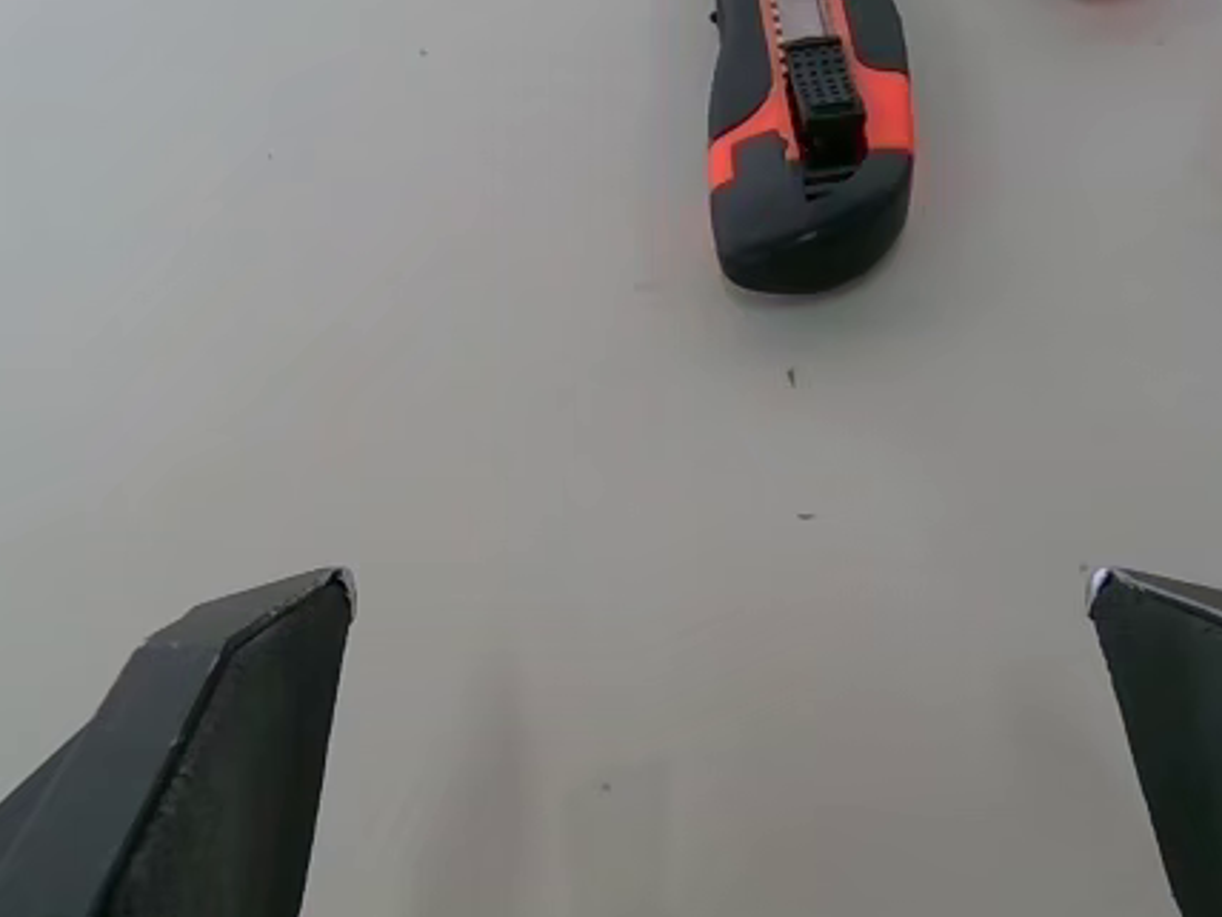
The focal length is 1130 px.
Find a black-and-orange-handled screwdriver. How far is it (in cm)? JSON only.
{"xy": [809, 92], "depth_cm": 19.6}
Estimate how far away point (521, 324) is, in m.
0.206
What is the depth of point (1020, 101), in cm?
21.3
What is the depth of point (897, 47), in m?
0.205
